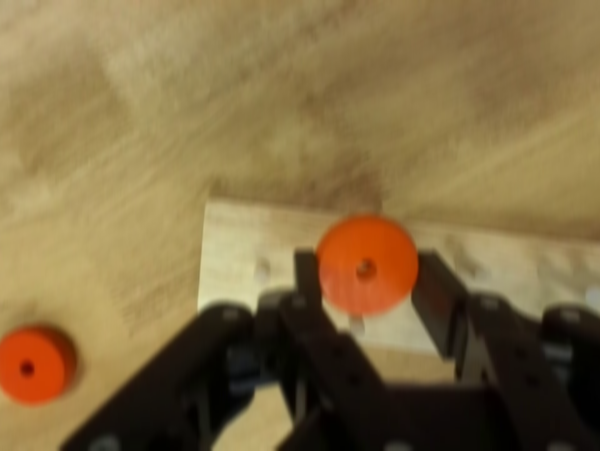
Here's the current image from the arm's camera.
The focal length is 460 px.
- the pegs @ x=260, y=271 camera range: 0.20 metres.
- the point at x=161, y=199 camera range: 0.20 metres.
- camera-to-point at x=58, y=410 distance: 0.22 metres.
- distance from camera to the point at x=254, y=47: 0.19 metres.
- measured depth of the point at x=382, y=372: 0.21 metres.
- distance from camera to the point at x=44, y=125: 0.20 metres.
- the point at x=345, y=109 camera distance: 0.20 metres.
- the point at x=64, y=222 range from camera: 0.21 metres.
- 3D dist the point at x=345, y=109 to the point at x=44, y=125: 0.13 metres.
